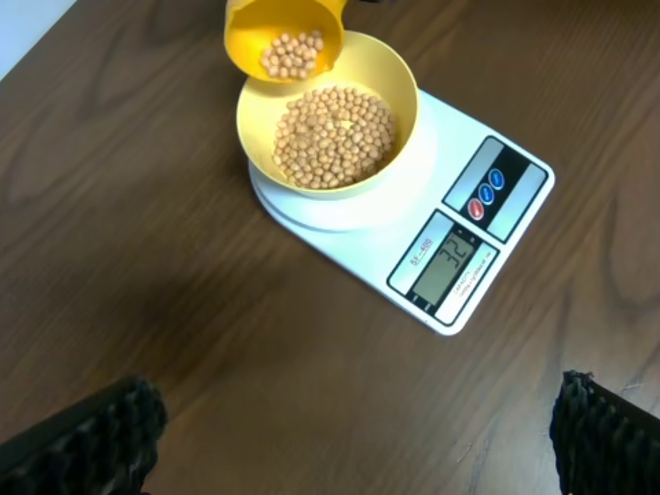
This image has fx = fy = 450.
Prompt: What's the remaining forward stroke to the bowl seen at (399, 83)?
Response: Approximately 0.251 metres.

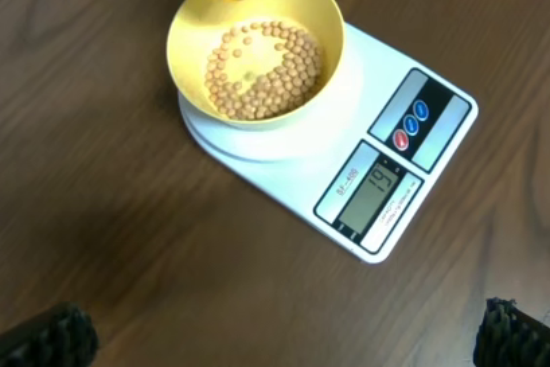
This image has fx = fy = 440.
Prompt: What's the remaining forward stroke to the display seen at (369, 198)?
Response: Approximately 0.207 metres.

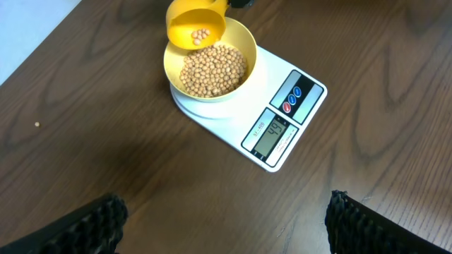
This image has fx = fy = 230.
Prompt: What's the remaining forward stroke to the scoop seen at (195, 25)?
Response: Approximately 0.206 metres.

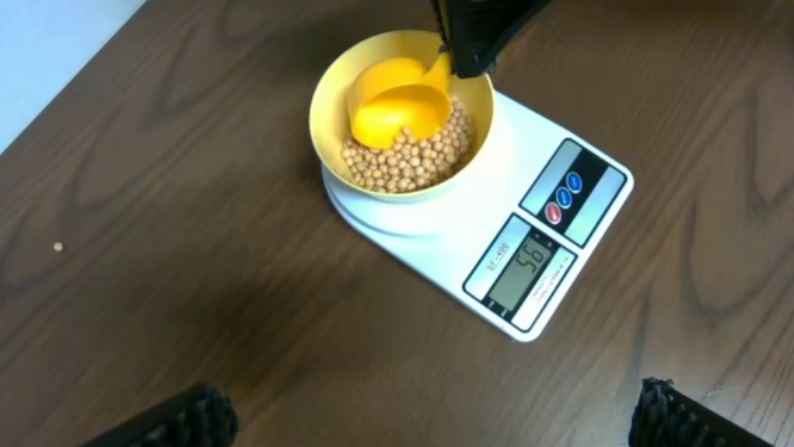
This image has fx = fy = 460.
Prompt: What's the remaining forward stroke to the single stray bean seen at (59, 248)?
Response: Approximately 0.263 metres.

